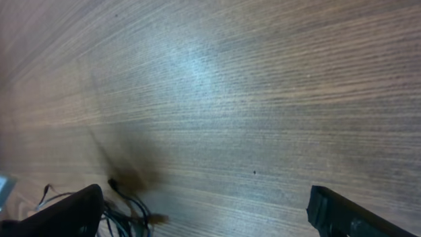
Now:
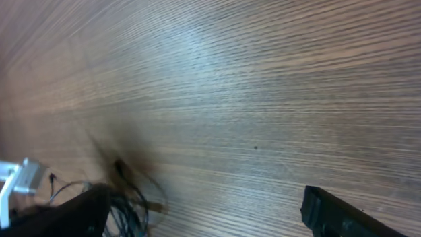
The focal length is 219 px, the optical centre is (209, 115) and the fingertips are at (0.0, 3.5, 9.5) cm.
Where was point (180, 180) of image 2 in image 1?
[179, 200]
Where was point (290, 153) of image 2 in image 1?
[287, 179]
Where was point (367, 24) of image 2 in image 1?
[356, 65]
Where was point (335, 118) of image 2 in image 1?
[329, 148]
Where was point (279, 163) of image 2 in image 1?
[277, 189]
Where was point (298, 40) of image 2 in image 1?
[294, 75]
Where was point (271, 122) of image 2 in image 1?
[269, 149]
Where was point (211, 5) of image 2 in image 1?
[215, 38]
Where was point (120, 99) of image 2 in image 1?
[123, 119]
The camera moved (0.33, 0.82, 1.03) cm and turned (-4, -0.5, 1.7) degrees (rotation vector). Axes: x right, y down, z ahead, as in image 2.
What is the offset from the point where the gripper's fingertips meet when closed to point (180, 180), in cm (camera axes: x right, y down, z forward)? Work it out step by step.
In image 1: (179, 200)
Lens distortion: small
Without the rotation = (179, 200) rotated by (4, 0.5, -1.7) degrees = (184, 184)
Disparity in x = 184 - 180 = 4 px, too small to triangulate
Depth: about 24.4 cm
Right of the camera = (x - centre x) * depth / focal length = (180 - 209) * 24.4 / 219 = -3.2 cm
Down from the camera = (y - centre y) * depth / focal length = (180 - 115) * 24.4 / 219 = 7.2 cm
Offset = (right, down, depth) - fingertips = (-3.2, 7.2, 24.4) - (0.0, 3.5, 9.5) = (-3.2, 3.7, 14.9) cm
Between the fingers? no
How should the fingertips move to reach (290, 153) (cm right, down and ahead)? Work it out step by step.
In image 1: (287, 179)
Lens distortion: small
Without the rotation = (287, 179) rotated by (4, 0.5, -1.7) degrees = (289, 161)
Disparity in y = 161 - 153 = 8 px, too small to triangulate
Depth: about 16.7 cm
Right of the camera = (x - centre x) * depth / focal length = (290 - 209) * 16.7 / 219 = 6.2 cm
Down from the camera = (y - centre y) * depth / focal length = (153 - 115) * 16.7 / 219 = 2.9 cm
Offset = (right, down, depth) - fingertips = (6.2, 2.9, 16.7) - (0.0, 3.5, 9.5) = (6.2, -0.6, 7.2) cm
Between the fingers? no
